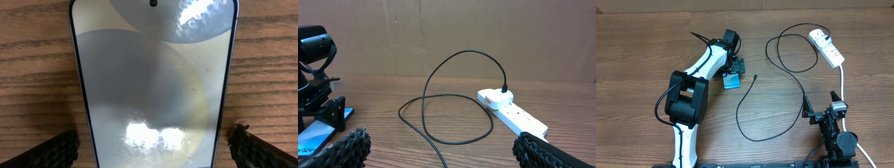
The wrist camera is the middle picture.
In this image, the depth of the charger @ (471, 51) is roughly 54.8 centimeters.
The camera's distance to the spot at (578, 53) comes out to 54.2 centimeters.
Taking depth into account, the charger @ (471, 51) and the spot at (327, 129) are 47.4 centimeters apart.
Between the spot at (522, 129) and the spot at (450, 24), the one lying at greater depth is the spot at (450, 24).
Of the spot at (507, 25) and the spot at (580, 153), the one nearer the lens is the spot at (580, 153).
The depth of the spot at (327, 129) is 35.2 centimeters.
The distance from the spot at (507, 25) to the spot at (580, 153) is 41.9 centimeters.
The spot at (338, 81) sits 38.4 centimeters from the camera.
